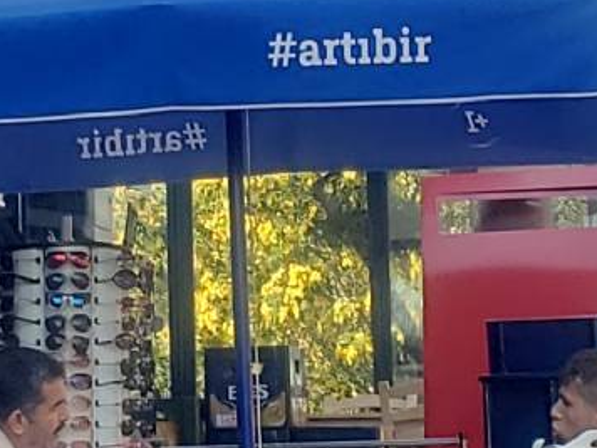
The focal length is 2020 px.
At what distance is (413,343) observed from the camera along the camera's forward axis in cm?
1043

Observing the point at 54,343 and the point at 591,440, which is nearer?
the point at 591,440

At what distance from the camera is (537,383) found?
737cm

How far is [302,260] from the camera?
35.5 ft

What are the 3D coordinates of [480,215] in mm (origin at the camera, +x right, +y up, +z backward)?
(743, 35, -8273)

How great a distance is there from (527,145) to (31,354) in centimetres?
170

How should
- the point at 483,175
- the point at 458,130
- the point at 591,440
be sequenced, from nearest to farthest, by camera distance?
the point at 591,440 → the point at 458,130 → the point at 483,175

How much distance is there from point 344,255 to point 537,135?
4.48 metres

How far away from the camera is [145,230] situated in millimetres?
10998

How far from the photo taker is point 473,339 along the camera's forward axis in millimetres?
7814

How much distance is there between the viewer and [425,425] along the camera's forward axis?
8.01 m

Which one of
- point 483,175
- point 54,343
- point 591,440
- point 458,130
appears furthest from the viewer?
point 54,343

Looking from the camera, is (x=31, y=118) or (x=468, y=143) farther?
(x=468, y=143)

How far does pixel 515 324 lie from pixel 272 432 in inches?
77.5

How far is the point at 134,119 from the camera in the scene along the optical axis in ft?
22.1

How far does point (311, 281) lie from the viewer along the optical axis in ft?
35.4

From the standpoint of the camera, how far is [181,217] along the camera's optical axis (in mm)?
10922

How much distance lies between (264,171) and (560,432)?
2.09 meters

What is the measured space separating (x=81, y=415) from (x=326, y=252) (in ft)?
6.04

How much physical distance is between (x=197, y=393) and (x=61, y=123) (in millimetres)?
4076

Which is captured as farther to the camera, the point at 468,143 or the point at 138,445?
the point at 138,445

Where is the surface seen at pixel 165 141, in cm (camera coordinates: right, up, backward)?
(-44, 27, -670)

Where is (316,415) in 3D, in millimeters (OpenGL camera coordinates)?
(85, -932, -9885)
